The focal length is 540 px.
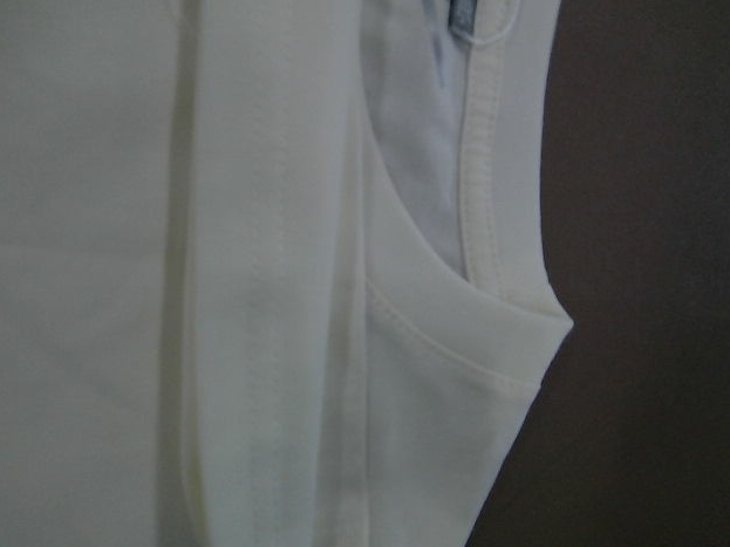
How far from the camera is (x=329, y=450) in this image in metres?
0.148

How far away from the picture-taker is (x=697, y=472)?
7.91 inches

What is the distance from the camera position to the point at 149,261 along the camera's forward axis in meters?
0.130

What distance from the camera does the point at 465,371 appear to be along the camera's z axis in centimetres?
16.1

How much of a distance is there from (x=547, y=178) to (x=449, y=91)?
0.141 ft

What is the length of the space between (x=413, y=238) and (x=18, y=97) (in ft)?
0.328

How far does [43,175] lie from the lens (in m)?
0.121

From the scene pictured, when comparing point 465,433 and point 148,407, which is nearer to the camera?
point 148,407

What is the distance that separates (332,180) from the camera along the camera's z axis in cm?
14.4

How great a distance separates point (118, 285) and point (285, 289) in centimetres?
3.9

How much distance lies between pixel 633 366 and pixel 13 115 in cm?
19.4

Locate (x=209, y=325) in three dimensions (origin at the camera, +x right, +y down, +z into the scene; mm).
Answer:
(-38, 13, 133)

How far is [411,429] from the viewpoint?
156 millimetres

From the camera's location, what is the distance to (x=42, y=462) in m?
0.124

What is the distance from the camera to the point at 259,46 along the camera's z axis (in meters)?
0.134

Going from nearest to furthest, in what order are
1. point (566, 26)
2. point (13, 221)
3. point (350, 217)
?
point (13, 221) → point (350, 217) → point (566, 26)

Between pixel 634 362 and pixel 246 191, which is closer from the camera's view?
pixel 246 191

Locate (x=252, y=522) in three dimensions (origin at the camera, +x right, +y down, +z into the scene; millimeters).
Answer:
(-29, 65, 140)

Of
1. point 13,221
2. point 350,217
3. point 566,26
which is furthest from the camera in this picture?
point 566,26

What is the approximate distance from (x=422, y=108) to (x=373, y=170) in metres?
0.023

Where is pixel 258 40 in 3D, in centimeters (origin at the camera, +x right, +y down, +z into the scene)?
(-2.6, -5.8, 13.4)

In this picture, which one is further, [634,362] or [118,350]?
[634,362]
